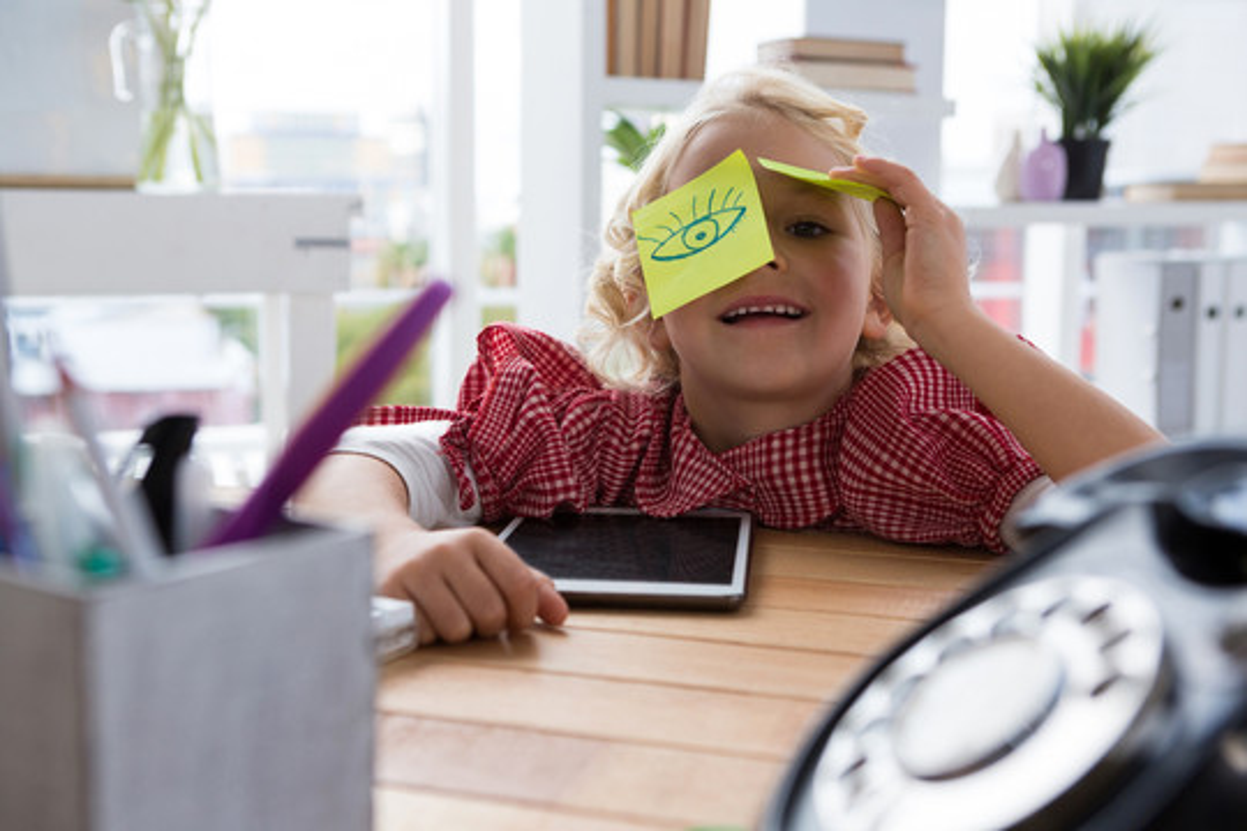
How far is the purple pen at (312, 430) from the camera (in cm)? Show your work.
Edge pixels: (445, 280), (233, 543)
Physical span across the line of sight ≈ 7.6 cm
Apparent span = √((445 − 233)² + (543 − 280)²) = 338 px
Focal length ≈ 1270 px
Distance = focal length × physical span ÷ apparent span = 1270 × 7.6 ÷ 338 = 28.6 cm
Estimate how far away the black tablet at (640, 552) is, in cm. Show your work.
Edge pixels: (498, 536), (752, 541)
Physical span across the line of sight ≈ 15.2 cm
Apparent span = √((752 − 498)² + (541 − 536)²) = 254 px
Distance = focal length × physical span ÷ apparent span = 1270 × 15.2 ÷ 254 = 76.0 cm
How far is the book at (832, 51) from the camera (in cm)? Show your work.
Edge pixels: (758, 47), (904, 52)
Physical span across the line of sight ≈ 26.6 cm
Apparent span = √((904 − 758)² + (52 − 47)²) = 146 px
Distance = focal length × physical span ÷ apparent span = 1270 × 26.6 ÷ 146 = 231.4 cm
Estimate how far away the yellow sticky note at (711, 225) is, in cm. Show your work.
Edge pixels: (639, 263), (762, 203)
Physical span across the line of sight ≈ 9.6 cm
Apparent span = √((762 − 639)² + (263 − 203)²) = 137 px
Distance = focal length × physical span ÷ apparent span = 1270 × 9.6 ÷ 137 = 89.0 cm
